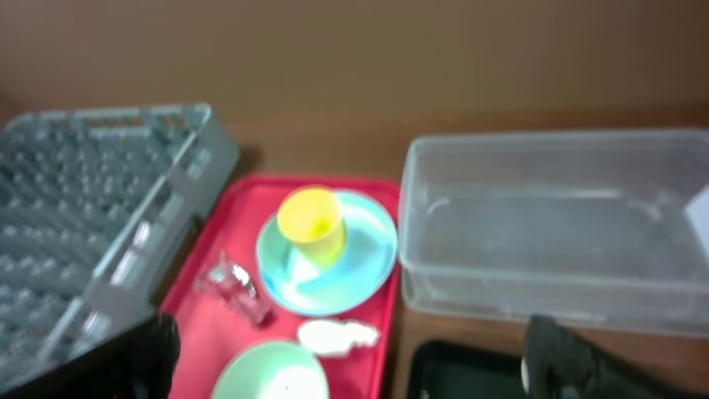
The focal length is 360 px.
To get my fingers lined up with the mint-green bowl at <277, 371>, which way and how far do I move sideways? The sideways correction needed to align the end effector with the mint-green bowl at <277, 371> is 8.1 centimeters left.
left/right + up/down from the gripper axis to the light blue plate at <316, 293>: Aligning the claw with the light blue plate at <316, 293> in the gripper's own frame takes 4.6 centimeters left and 22.4 centimeters down.
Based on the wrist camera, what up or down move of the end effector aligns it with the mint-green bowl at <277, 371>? In the gripper frame, the vertical correction needed to align with the mint-green bowl at <277, 371> is 26.1 centimeters down.
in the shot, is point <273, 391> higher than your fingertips No.
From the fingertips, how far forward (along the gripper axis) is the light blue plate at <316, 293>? Ignoring sideways offset, the light blue plate at <316, 293> is ahead of the fingertips along the gripper's pointing direction by 28.9 centimeters.
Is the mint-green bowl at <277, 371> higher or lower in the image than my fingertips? The mint-green bowl at <277, 371> is lower in the image.
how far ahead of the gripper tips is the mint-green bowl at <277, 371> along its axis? Depth-wise, along the approach, the mint-green bowl at <277, 371> lies in front of the fingers by 20.3 centimeters.
